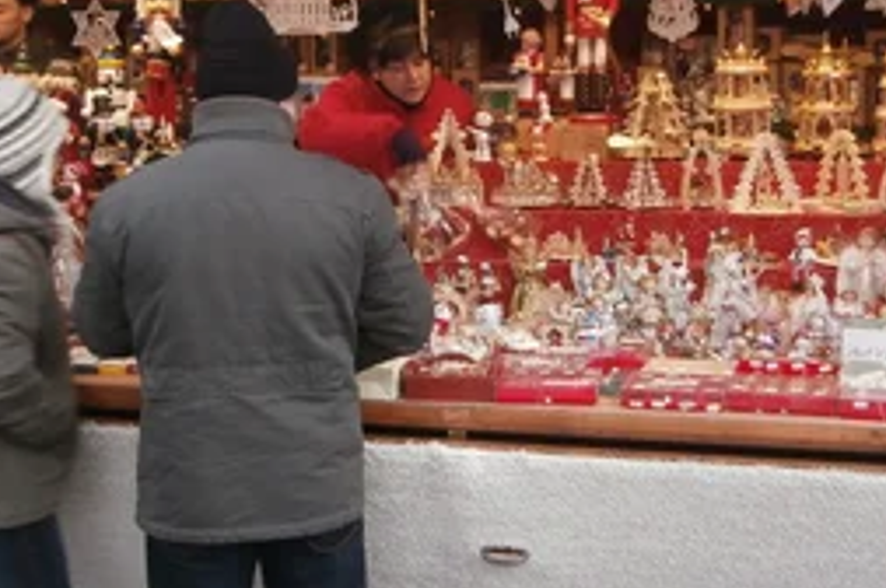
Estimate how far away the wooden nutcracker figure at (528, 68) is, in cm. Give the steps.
Opposite edges: (526, 27), (535, 121)
True span ~ 39.8 cm
Apparent span = sqrt((535 - 526)**2 + (121 - 27)**2) = 94 px
Focal length ~ 1460 px
Depth = focal length * true span / apparent span = 1460 * 39.8 / 94 = 618.2 cm
